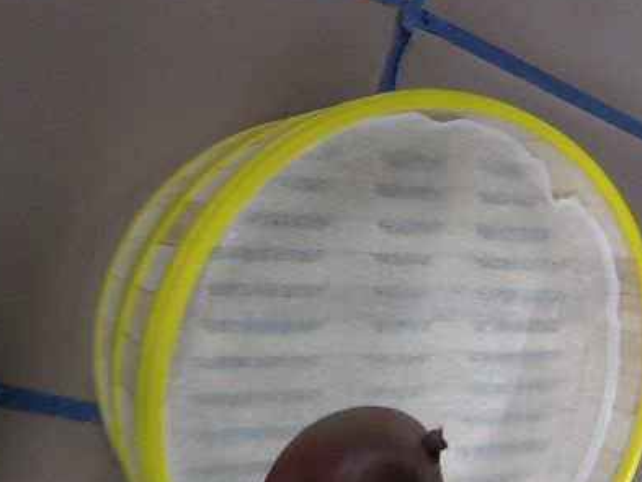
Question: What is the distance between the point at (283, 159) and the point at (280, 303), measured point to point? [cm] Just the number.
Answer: 6.0

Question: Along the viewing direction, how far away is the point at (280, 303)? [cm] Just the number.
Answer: 28.9

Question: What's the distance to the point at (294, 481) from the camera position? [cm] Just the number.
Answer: 16.8

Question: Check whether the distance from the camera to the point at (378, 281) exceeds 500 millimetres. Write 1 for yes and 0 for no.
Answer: 0

